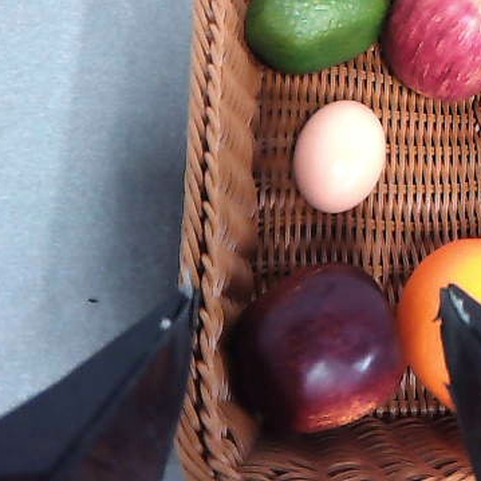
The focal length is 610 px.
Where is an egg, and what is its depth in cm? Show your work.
Position in the image: (340, 153)
Edges: (339, 101), (339, 212)
Apparent span = 212 - 101 = 111 px
True span ≈ 5.5 cm
Depth = focal length * true span / apparent span = 610 * 5.5 / 111 = 30.2 cm
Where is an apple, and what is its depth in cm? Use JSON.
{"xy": [457, 28], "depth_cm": 29.5}
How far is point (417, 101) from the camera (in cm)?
35.3
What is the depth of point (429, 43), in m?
0.30
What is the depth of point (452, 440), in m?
0.26
